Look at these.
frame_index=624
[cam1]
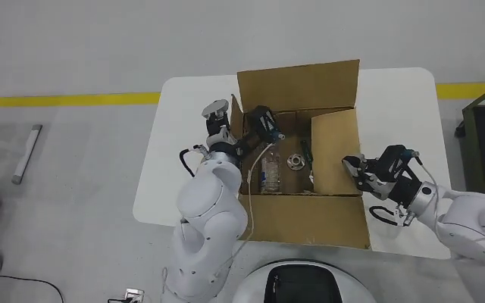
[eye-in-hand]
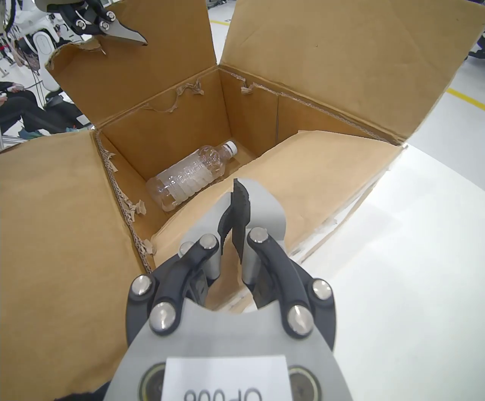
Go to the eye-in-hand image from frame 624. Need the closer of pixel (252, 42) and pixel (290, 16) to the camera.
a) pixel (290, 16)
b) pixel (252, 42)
a)
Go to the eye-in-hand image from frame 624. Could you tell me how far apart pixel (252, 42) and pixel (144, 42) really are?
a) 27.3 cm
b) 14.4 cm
b)
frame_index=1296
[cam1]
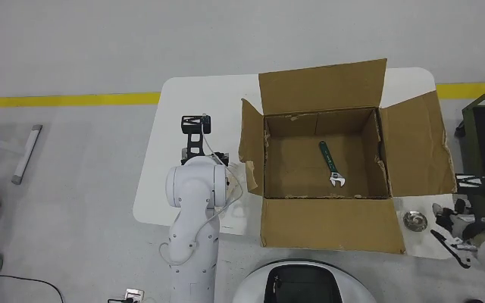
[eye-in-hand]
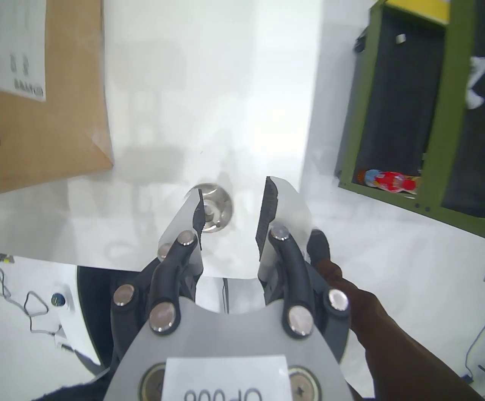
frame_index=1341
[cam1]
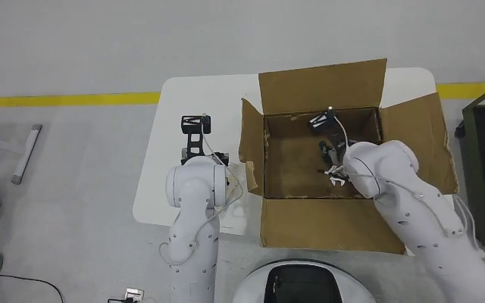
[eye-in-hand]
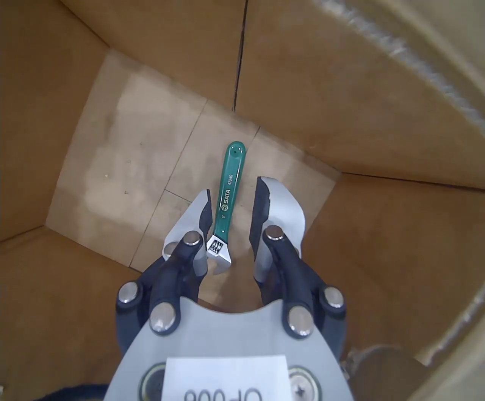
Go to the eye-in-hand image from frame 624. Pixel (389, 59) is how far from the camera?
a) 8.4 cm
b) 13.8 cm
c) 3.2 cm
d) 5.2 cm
b)
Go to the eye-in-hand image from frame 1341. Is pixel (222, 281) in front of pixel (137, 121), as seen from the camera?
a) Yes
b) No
b)
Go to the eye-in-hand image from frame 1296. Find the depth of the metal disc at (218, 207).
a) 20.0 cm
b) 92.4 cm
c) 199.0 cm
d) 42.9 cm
a)
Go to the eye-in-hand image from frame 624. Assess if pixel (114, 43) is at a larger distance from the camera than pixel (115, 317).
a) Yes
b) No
a)
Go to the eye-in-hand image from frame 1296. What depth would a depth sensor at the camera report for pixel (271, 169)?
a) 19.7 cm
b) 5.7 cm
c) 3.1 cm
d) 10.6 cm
a)
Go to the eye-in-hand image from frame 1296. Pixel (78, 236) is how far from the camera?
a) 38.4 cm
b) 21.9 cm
b)
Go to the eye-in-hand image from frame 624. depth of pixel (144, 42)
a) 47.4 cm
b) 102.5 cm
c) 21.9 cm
c)
